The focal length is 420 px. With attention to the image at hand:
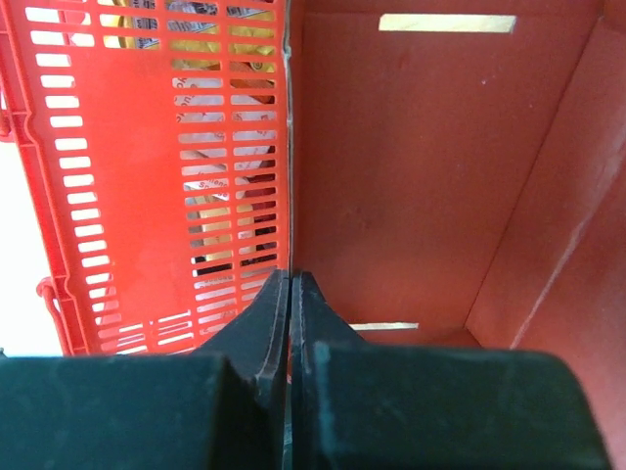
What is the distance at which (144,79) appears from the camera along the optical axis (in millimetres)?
336

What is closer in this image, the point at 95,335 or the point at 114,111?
the point at 114,111

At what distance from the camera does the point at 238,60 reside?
36.3 centimetres

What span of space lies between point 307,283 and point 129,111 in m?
0.284

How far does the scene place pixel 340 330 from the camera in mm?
93

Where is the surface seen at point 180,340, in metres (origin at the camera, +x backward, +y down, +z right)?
(-0.448, 0.114, -0.144)

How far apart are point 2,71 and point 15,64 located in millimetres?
10

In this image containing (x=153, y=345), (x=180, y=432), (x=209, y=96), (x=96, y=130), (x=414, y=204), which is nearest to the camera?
(x=180, y=432)

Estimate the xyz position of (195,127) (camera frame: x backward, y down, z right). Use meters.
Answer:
(-0.369, -0.096, -0.106)

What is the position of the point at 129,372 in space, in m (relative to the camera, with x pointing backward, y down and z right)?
(-0.033, 0.011, -0.015)

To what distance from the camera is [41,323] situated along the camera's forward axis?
2.200ft

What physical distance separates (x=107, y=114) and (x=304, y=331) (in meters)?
0.317

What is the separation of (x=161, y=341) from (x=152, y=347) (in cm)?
1.1

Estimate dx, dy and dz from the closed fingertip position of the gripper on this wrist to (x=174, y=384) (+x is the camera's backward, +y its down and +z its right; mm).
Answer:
(116, -5, 4)

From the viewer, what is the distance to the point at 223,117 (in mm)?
378

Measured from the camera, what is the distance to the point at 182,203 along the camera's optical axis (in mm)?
390

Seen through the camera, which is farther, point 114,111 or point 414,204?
point 114,111

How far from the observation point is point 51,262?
35.2 cm

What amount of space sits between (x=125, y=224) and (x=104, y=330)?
0.114 meters

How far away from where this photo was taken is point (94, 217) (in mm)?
360

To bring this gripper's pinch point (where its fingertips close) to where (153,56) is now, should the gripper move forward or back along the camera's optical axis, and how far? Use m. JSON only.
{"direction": "forward", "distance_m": 0.183}

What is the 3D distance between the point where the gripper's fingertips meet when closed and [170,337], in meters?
0.336

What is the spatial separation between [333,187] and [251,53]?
26.8cm

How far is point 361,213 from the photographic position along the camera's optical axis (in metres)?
0.165

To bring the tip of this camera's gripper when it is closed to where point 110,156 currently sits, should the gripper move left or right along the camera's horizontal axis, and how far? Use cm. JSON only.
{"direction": "left", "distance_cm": 15.8}

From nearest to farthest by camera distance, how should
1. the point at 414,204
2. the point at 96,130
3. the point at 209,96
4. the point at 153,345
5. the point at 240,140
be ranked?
the point at 414,204
the point at 96,130
the point at 209,96
the point at 240,140
the point at 153,345

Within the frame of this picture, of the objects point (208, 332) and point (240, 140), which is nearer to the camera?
point (240, 140)
